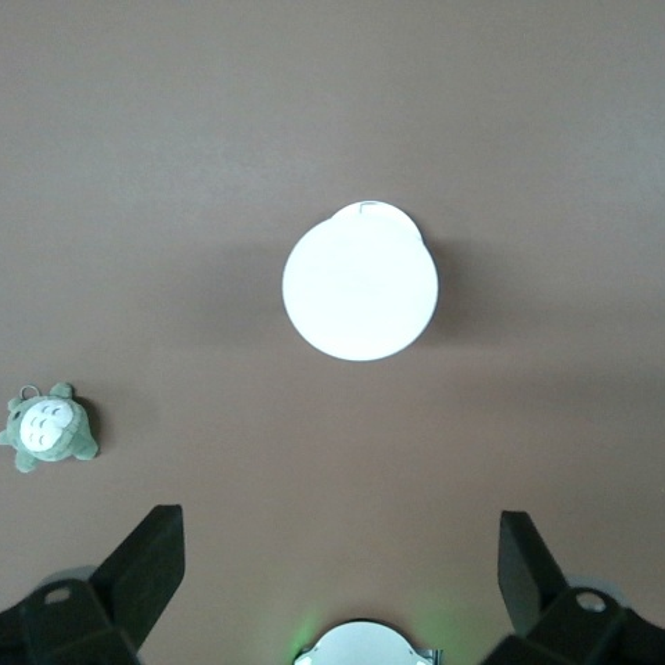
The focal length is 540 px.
- What depth does the camera see the white lamp at (360, 283) at?
a. 40.7cm b. 63.0cm
- a
- 26cm wide hole, the white lamp at (360, 283) pass or not
a. Yes b. No
- a
